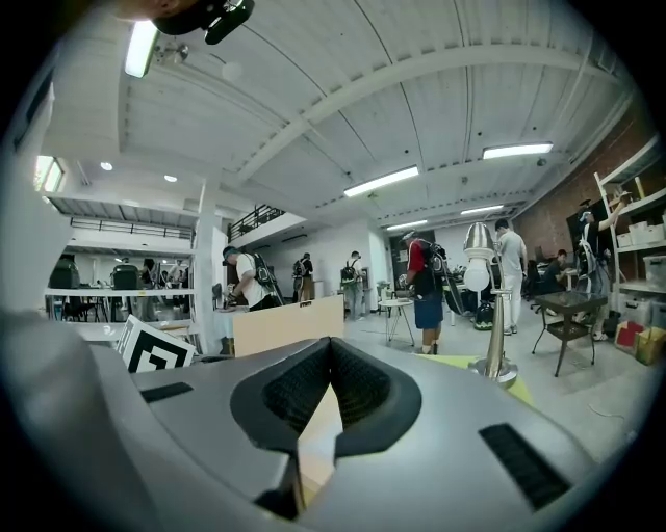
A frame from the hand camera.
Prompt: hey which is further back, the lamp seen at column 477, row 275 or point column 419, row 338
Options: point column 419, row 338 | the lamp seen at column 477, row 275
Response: point column 419, row 338

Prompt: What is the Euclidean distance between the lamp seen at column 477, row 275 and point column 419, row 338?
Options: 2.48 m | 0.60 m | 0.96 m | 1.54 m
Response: 2.48 m

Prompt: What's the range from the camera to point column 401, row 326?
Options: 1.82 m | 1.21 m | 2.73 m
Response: 2.73 m

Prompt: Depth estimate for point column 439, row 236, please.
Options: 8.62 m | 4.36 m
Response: 4.36 m

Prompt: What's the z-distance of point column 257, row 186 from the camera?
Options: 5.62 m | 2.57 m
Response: 2.57 m

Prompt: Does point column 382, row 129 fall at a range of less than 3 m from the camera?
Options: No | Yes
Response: Yes

